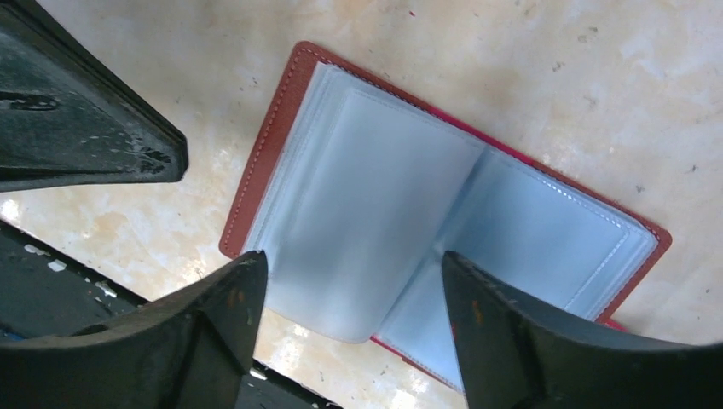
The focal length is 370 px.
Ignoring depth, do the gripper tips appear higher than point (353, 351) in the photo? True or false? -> true
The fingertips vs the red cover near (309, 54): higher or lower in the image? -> lower
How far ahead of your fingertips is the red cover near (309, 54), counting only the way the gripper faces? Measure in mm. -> 62
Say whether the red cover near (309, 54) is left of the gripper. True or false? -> true
